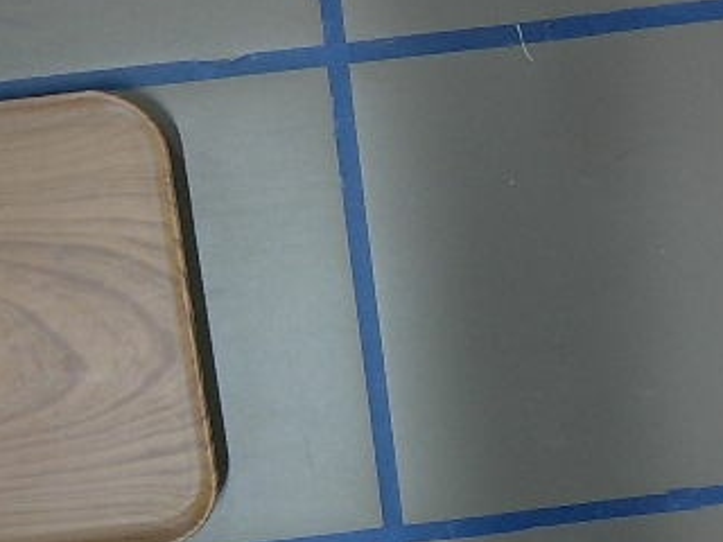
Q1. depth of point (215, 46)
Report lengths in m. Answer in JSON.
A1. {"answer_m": 0.487}

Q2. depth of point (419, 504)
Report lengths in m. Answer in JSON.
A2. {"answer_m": 0.527}

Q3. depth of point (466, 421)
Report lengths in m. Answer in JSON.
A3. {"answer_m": 0.517}

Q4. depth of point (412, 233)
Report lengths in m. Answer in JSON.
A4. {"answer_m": 0.500}

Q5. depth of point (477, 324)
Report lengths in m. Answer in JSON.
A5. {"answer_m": 0.507}

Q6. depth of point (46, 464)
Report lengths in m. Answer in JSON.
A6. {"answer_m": 0.529}

